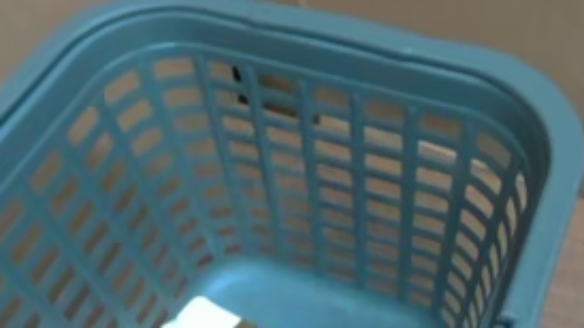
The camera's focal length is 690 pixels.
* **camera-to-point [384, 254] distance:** 50.7 centimeters
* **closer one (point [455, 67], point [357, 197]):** Point [455, 67]
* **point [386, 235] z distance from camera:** 50.0 centimeters
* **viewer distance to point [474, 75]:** 36.0 centimeters
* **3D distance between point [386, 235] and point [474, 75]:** 17.3 centimeters
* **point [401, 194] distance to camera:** 44.5 centimeters
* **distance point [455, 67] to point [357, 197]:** 13.4 centimeters
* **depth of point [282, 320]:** 55.9 centimeters
